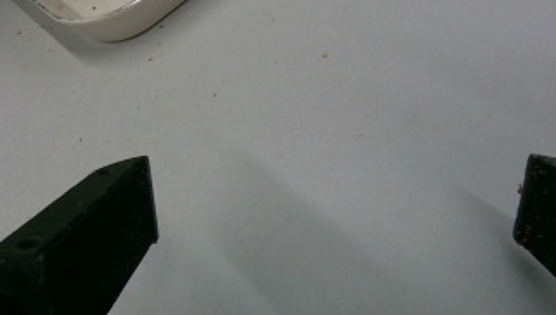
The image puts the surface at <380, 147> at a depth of 12.2 cm.
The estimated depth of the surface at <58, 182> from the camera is 14.4 cm.
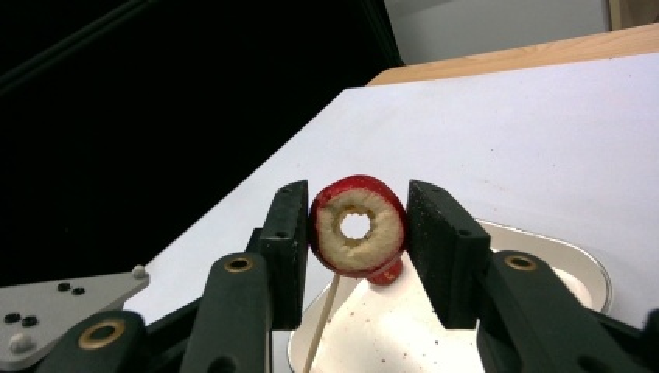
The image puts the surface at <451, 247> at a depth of 7.2 cm.
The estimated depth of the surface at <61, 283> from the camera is 14.5 cm.
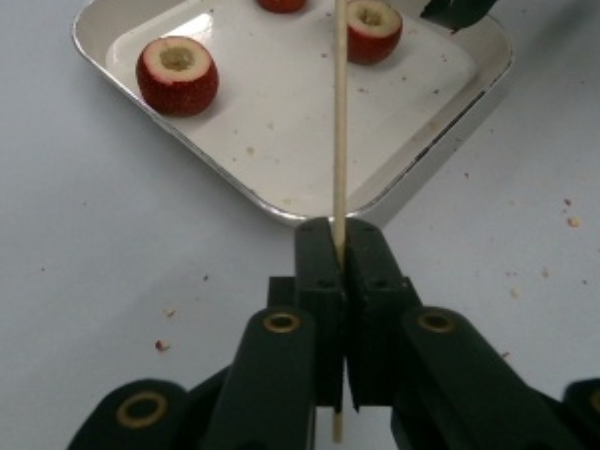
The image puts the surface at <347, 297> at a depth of 8.5 cm.
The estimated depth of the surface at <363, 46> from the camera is 18.6 cm.
